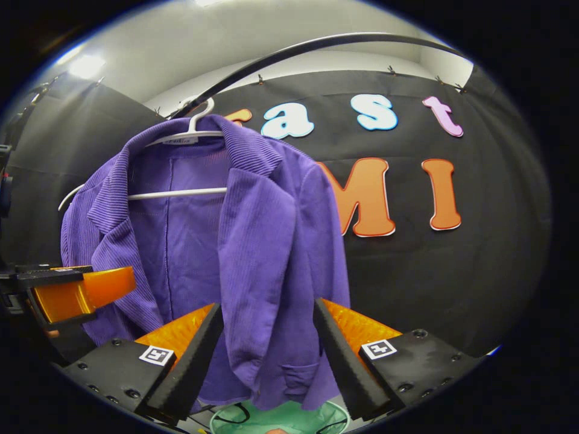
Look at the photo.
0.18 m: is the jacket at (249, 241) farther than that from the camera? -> Yes.
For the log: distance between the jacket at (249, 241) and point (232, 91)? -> Approx. 1.16 m.
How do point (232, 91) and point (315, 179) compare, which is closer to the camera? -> Point (315, 179).
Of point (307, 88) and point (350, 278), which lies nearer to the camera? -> Point (350, 278).
